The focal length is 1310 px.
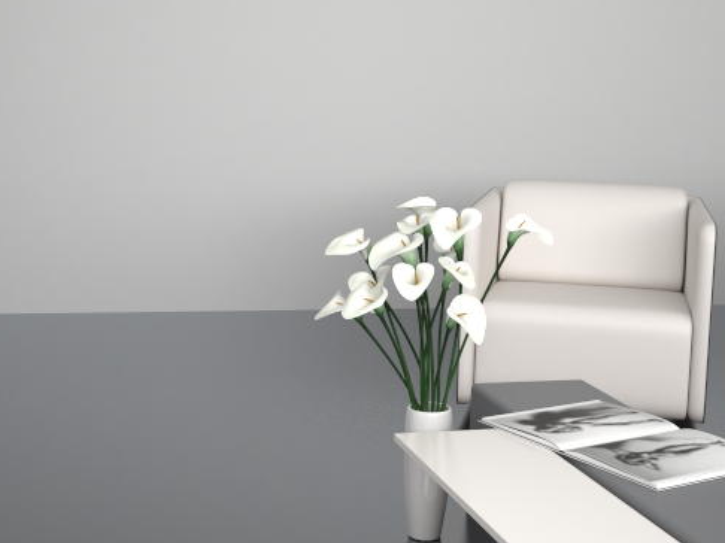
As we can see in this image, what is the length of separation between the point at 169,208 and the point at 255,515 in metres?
2.65

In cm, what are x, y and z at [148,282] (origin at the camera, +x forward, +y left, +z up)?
(569, 93, -5)

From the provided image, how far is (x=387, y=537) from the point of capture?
309cm

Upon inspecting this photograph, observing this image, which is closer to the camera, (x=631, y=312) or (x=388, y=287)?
(x=631, y=312)

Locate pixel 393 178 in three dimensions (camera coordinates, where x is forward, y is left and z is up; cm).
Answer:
(586, -14, 42)

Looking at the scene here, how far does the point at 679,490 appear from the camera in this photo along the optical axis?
250cm

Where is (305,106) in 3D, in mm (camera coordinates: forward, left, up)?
(5719, 251, 721)

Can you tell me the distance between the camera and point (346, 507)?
3.29 metres

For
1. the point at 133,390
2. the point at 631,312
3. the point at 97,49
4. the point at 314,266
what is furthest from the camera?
the point at 314,266

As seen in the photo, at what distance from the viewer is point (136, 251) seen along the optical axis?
5654 millimetres

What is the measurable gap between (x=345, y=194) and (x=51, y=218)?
127 cm

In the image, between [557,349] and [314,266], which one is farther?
[314,266]

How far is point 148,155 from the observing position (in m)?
5.60

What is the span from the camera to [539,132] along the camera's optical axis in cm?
598

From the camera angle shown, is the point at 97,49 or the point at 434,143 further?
the point at 434,143

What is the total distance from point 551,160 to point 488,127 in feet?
1.12

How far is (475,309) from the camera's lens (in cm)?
285

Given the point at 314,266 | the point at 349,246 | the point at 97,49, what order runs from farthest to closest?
the point at 314,266, the point at 97,49, the point at 349,246

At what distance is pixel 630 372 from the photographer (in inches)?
156

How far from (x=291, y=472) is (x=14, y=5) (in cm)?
274

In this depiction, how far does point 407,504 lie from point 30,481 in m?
1.02

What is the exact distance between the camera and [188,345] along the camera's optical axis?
200 inches

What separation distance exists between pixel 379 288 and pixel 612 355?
1.29 m
